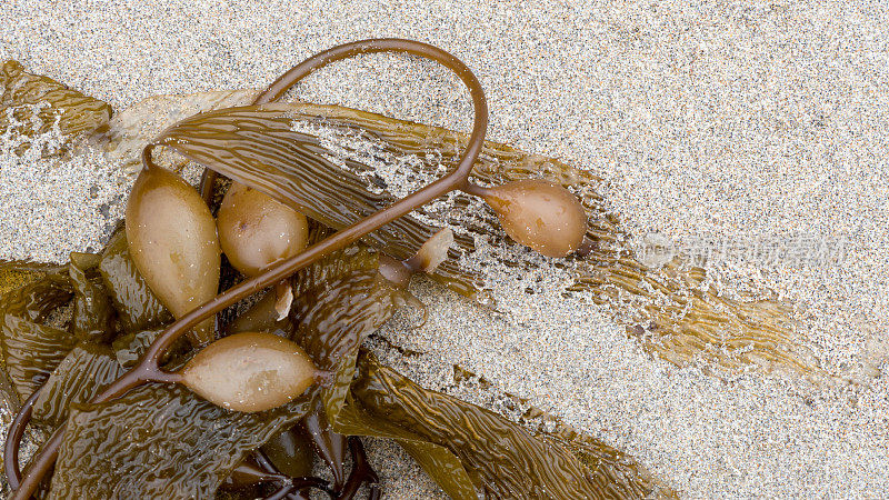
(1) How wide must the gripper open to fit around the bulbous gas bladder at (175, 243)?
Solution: ~0.036 m
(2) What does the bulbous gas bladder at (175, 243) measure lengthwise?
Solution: ~0.078 m
